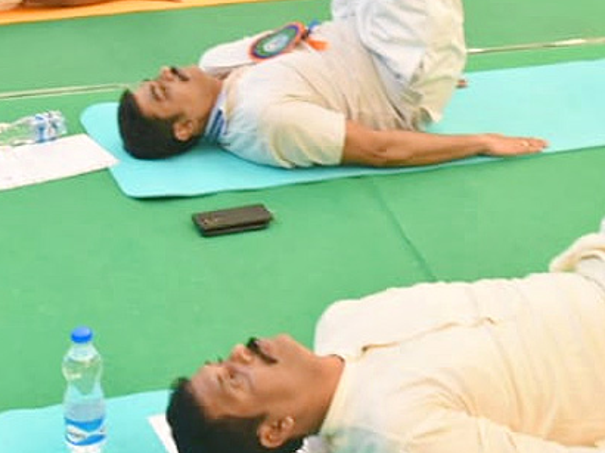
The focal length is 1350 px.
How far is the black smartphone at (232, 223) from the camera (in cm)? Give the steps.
Opposite edges: (193, 225), (273, 214)
True size across the line of sight ≈ 20.8 cm
Apparent size = sqrt((273 - 193)^2 + (225 - 214)^2) = 81 px
Depth = focal length * true size / apparent size = 1350 * 20.8 / 81 = 346.7 cm
